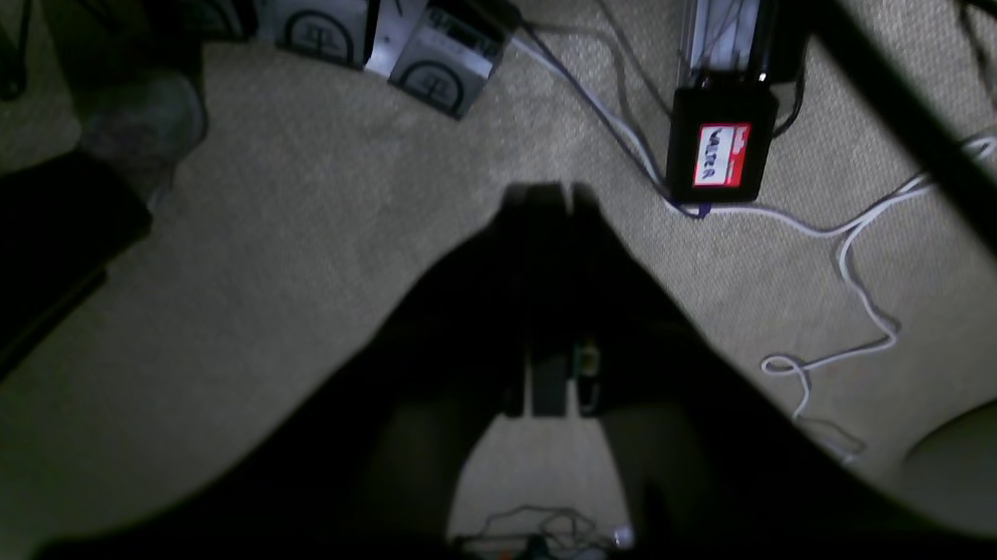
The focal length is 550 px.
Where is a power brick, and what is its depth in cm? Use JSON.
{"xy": [722, 151], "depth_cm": 58.4}
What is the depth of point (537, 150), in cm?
69.8
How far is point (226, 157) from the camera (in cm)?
70.6
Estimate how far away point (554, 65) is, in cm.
62.5
